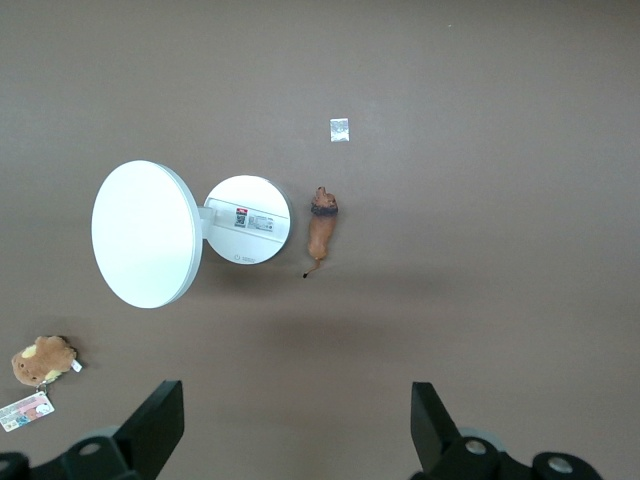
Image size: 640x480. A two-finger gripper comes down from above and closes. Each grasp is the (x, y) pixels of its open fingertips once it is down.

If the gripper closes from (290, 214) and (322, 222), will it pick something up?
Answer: No

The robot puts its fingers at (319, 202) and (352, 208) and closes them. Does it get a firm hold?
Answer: No

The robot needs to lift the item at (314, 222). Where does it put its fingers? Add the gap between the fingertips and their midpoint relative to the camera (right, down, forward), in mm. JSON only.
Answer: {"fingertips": [[303, 221], [342, 226]], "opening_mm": 51, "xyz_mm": [0, -26, 492]}

